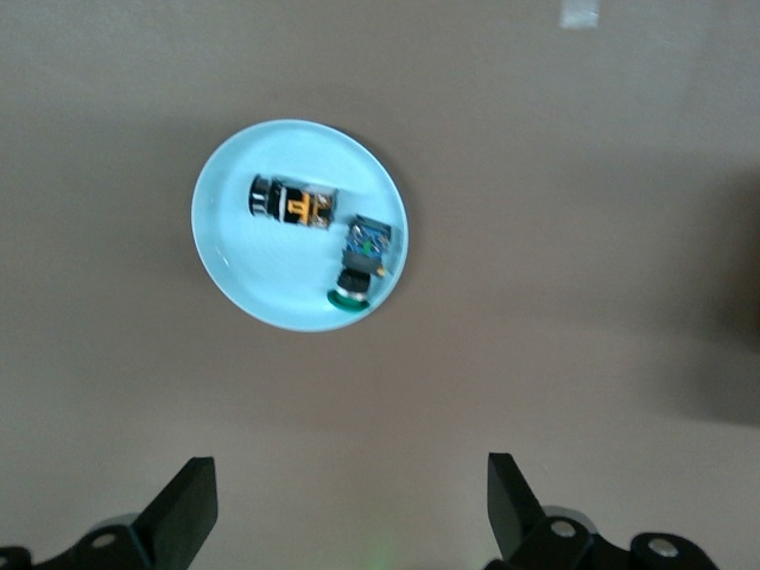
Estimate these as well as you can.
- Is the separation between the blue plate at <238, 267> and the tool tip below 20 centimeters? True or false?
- false
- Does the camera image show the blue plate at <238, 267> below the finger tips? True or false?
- false
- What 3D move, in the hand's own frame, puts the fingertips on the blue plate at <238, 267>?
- left by 12.5 centimeters, then up by 6.0 centimeters, then forward by 26.6 centimeters
